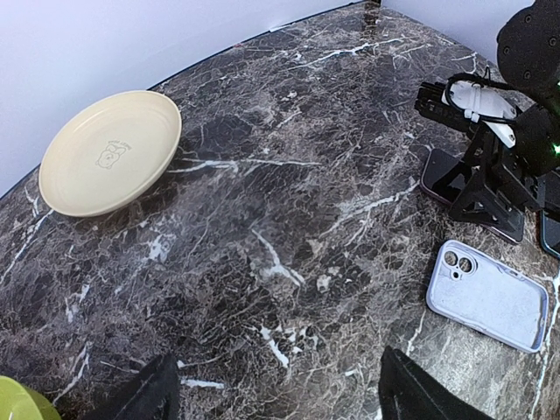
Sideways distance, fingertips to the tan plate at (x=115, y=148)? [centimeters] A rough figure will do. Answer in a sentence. The side offset from the fingertips to the tan plate at (x=115, y=148) works out to 20cm left.
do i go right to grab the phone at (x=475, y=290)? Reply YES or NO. YES
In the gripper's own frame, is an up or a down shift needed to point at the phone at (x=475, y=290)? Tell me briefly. Move the gripper down.
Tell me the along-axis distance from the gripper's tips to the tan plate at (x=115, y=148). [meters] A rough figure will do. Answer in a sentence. The along-axis distance from the fingertips to the tan plate at (x=115, y=148) works out to 0.28m.
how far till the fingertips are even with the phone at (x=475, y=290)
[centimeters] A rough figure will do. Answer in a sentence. Along where the gripper points, the separation between its tips and the phone at (x=475, y=290) is 13cm.
